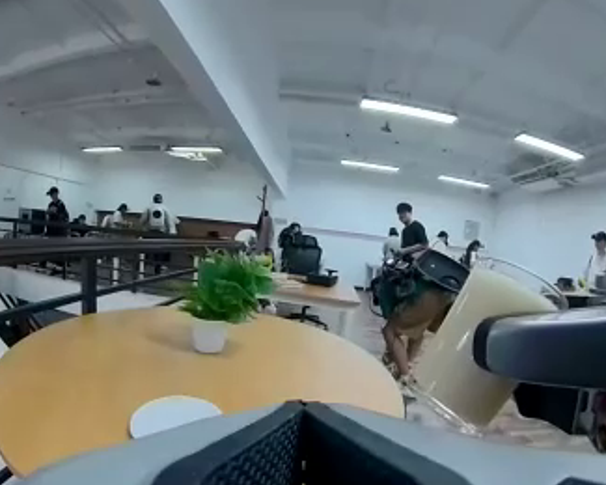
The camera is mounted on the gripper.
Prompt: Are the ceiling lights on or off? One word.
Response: On

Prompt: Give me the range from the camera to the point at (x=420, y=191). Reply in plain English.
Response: The distance between the camera and the point at (x=420, y=191) comes out to 6.021m.

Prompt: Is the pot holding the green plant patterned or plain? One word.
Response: Plain

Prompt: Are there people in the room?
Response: Yes, several

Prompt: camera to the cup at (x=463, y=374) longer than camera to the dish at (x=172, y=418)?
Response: nope

